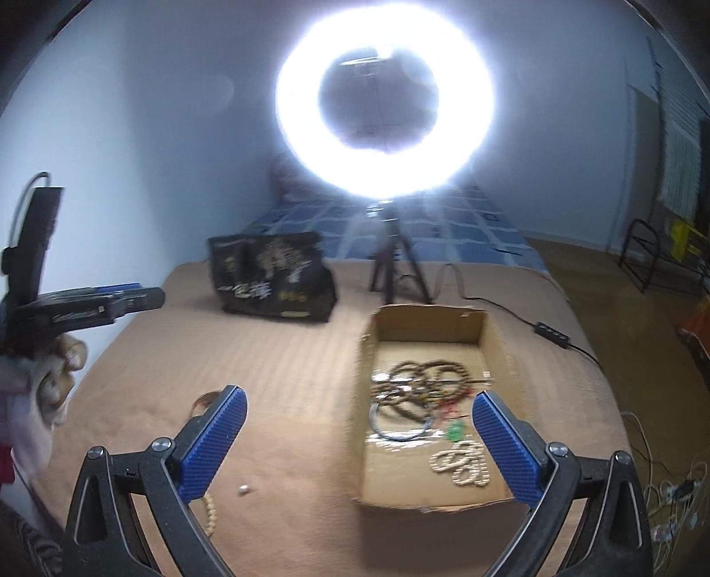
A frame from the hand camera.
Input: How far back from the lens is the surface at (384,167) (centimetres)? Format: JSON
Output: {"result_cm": 32}
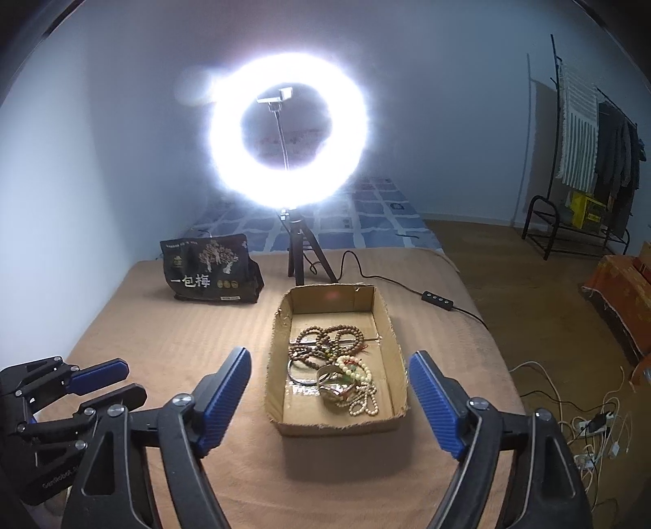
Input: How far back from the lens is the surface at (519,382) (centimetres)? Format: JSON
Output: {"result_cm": 63}
